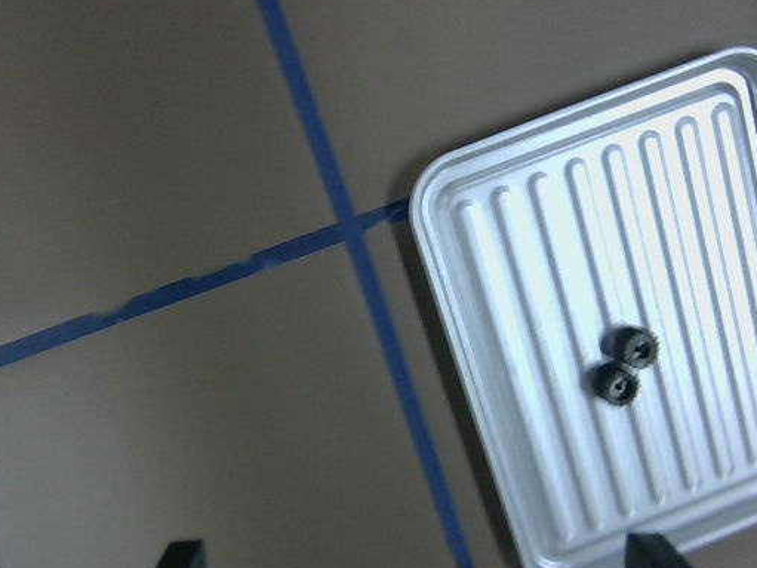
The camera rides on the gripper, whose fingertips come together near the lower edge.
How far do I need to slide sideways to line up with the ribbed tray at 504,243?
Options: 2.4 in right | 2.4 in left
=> 2.4 in right
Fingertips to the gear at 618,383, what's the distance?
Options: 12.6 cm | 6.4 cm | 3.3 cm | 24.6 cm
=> 24.6 cm
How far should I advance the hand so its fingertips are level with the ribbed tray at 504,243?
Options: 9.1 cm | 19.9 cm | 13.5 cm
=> 19.9 cm
